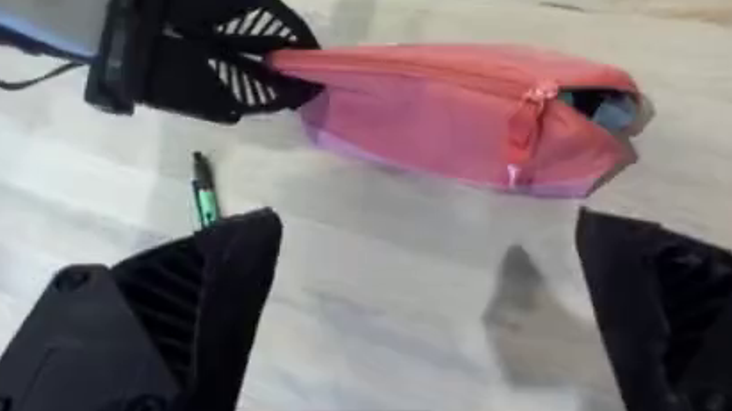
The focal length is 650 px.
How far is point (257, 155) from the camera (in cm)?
49.7
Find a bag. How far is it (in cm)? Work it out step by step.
Position in the image: (451, 114)
Edge pixels: (322, 90), (632, 136)
Size in pixels = sqrt((632 - 322)**2 + (136 - 90)**2) = 313 px
Physical size ~ 19.4 cm
Distance = focal length * physical size / size in pixels = 650 * 19.4 / 313 = 40.3 cm
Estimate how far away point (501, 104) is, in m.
0.349
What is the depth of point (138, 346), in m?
0.120
